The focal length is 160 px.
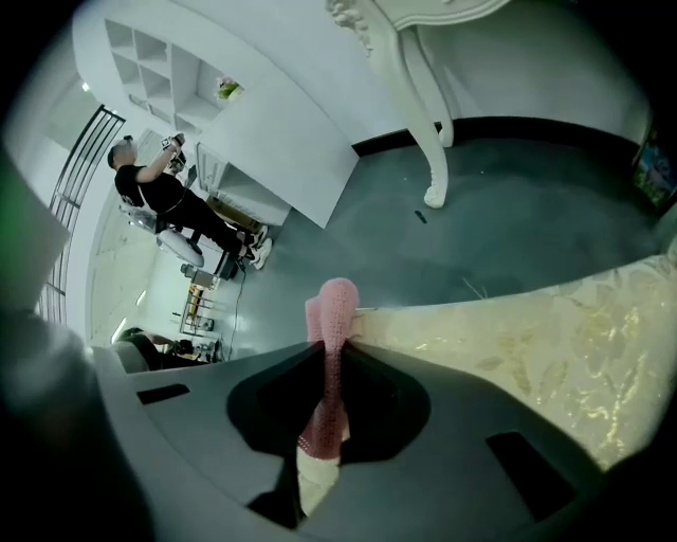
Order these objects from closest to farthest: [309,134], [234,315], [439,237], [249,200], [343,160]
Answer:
[439,237]
[309,134]
[343,160]
[249,200]
[234,315]

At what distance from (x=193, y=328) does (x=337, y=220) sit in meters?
3.474

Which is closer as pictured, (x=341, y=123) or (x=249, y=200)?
(x=341, y=123)

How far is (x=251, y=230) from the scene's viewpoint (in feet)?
5.721

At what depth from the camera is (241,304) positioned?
1.409 m

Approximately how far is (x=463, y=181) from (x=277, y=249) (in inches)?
49.09

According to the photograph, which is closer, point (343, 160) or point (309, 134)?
point (309, 134)

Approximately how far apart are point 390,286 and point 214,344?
7.442 feet

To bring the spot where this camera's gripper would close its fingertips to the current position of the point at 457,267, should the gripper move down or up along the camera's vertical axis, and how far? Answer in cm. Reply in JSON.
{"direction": "up", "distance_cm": 4.5}

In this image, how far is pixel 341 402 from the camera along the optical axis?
0.311 feet

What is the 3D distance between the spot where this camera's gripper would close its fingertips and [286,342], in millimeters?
842

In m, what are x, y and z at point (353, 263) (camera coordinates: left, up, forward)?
(-0.085, 0.008, 0.700)

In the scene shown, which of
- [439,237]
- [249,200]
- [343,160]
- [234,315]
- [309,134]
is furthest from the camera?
[234,315]

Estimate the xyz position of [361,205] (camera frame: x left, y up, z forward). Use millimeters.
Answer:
(-139, 307, 798)

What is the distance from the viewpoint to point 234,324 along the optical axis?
139.5 centimetres

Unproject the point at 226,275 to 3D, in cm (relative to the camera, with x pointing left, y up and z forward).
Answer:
(133.3, -13.7, 176.3)

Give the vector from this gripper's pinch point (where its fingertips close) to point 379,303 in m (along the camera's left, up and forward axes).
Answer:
(-0.168, -0.086, 0.450)

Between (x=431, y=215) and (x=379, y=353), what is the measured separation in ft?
1.986

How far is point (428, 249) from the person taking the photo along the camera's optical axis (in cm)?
50.1

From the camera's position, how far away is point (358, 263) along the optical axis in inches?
26.98

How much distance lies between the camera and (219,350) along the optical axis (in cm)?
148.4

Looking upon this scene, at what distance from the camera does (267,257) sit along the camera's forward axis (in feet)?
4.368

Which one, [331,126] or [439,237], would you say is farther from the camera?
[331,126]

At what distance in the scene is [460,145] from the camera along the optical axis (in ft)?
1.684

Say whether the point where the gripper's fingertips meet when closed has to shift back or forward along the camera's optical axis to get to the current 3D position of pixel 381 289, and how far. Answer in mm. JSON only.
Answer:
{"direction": "forward", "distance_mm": 464}

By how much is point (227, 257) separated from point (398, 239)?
188.2cm

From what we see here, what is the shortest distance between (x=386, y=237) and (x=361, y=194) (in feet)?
1.131
